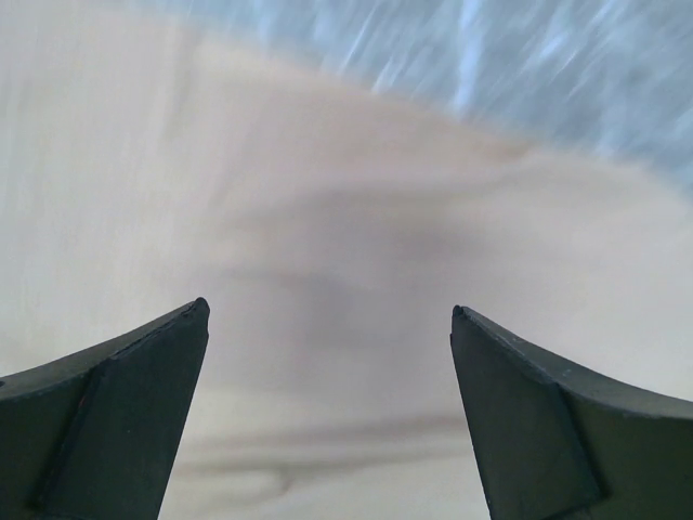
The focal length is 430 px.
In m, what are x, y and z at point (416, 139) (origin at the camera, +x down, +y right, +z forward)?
(-0.077, 0.044, 0.263)

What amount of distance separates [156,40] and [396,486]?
318mm

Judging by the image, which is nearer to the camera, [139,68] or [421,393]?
[139,68]

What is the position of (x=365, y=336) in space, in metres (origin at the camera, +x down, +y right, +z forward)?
(0.048, 0.013, 0.276)

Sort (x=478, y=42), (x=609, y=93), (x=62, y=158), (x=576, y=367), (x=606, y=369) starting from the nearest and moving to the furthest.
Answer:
(x=576, y=367)
(x=62, y=158)
(x=478, y=42)
(x=609, y=93)
(x=606, y=369)

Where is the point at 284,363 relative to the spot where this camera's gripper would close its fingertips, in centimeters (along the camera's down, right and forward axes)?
(4.6, -3.2, 11.8)

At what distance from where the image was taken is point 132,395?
0.321 feet

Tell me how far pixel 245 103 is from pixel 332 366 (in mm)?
169

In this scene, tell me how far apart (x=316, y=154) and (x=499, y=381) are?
185 millimetres

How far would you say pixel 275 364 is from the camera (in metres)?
0.267

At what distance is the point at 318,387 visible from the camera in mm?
274

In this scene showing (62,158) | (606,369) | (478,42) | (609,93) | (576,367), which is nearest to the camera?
(576,367)

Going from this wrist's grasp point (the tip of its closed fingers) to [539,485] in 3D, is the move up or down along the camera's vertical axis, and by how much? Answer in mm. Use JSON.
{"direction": "down", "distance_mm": 26}

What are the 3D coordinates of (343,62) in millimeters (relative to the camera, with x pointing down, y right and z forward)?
(-118, -1, 247)

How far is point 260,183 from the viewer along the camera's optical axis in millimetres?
249

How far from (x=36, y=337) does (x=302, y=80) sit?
0.692 feet

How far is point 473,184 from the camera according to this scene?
274 mm

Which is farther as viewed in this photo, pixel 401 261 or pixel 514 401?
pixel 401 261

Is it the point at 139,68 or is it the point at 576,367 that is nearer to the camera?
the point at 576,367

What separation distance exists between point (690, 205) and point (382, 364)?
25.7cm

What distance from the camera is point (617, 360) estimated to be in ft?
1.042

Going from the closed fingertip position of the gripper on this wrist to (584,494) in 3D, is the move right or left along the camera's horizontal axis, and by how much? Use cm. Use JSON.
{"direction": "right", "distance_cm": 4.5}

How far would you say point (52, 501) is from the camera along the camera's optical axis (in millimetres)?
74

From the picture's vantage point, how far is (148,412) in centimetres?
10.6

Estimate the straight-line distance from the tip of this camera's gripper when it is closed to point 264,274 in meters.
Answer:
0.116

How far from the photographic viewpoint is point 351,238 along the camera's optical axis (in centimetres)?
26.4

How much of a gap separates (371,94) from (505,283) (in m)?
0.152
